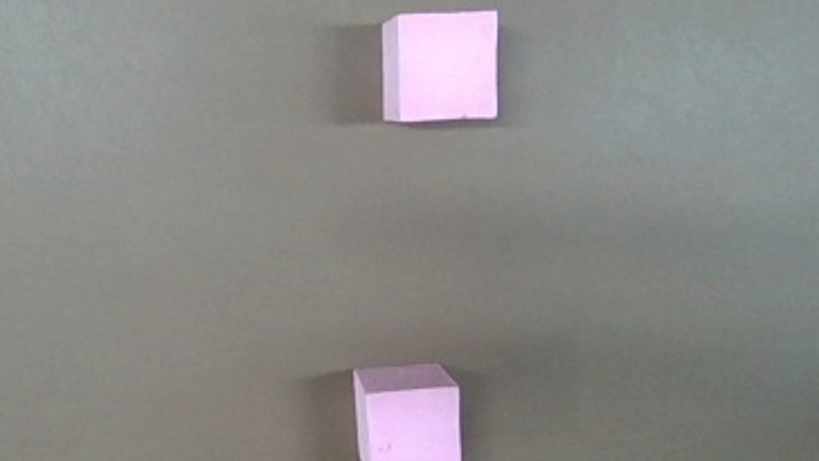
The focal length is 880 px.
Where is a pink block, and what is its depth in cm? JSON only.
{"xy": [410, 444], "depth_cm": 55.6}
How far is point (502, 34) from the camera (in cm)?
57.6
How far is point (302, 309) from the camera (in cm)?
59.9
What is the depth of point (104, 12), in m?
0.558
